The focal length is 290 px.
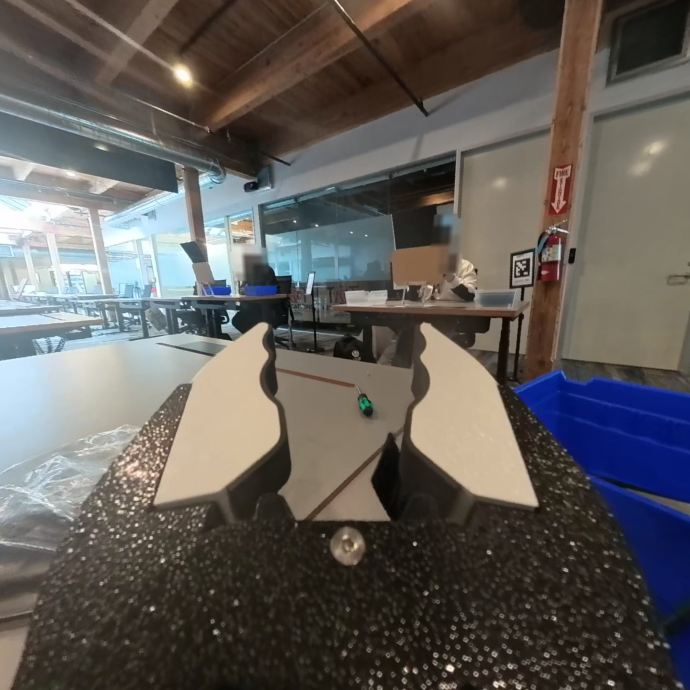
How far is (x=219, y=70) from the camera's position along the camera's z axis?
3.433 m

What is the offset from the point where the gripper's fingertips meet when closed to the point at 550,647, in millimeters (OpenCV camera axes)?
(28, 50, -104)

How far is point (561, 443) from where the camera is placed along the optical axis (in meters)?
0.338

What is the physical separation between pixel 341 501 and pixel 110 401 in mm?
511

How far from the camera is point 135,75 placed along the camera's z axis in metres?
3.381

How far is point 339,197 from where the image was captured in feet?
15.178

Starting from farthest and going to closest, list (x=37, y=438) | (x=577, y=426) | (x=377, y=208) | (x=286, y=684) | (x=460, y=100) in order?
(x=377, y=208) > (x=460, y=100) > (x=37, y=438) > (x=577, y=426) > (x=286, y=684)

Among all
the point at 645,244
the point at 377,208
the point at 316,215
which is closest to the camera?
the point at 645,244

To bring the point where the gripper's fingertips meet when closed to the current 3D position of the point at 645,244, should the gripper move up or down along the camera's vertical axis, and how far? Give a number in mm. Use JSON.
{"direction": "up", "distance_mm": 940}

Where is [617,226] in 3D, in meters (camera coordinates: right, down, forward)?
(2.652, -1.150, 2.812)

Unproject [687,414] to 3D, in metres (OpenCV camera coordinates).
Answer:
(0.310, 0.063, 0.262)

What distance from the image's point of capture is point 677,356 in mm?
2746

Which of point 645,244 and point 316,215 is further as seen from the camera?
point 316,215

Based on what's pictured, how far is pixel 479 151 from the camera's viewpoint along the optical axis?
3330 mm

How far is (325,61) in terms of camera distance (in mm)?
2831

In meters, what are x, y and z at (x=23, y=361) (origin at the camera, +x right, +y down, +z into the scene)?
(-0.962, 0.049, 0.865)

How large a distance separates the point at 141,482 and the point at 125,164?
5.559 meters

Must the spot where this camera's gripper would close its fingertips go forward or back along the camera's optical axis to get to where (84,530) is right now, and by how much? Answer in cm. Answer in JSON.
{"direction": "back", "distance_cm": 8.9}

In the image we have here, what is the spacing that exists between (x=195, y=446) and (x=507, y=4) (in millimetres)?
4416

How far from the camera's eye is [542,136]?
298.7cm

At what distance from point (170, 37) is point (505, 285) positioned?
444.3cm

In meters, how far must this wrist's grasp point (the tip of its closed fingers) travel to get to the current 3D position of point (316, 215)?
5.303

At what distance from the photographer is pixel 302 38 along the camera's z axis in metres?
2.877

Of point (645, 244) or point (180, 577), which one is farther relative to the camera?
point (645, 244)

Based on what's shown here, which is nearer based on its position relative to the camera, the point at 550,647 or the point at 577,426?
the point at 550,647

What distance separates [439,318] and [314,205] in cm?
399.5

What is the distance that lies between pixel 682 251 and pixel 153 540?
13.465 ft
